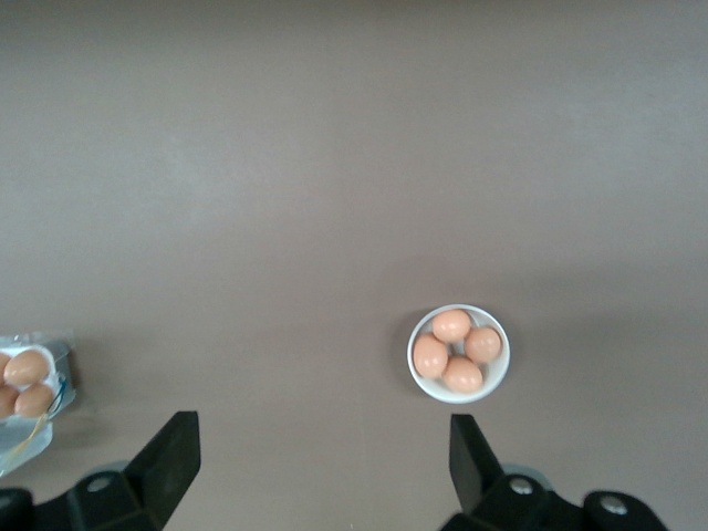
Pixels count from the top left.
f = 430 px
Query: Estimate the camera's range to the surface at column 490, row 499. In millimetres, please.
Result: 101 mm.
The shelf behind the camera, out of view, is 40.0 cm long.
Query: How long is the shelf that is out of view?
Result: The shelf is 40.0 cm long.
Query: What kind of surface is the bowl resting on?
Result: A plain greyish surface
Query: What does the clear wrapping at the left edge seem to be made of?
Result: Clear plastic
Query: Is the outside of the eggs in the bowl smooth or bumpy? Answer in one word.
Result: Smooth
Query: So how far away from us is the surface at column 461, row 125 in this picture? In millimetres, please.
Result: 514 mm.
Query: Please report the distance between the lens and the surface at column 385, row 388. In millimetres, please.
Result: 563 mm.
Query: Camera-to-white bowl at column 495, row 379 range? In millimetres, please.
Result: 506 mm.
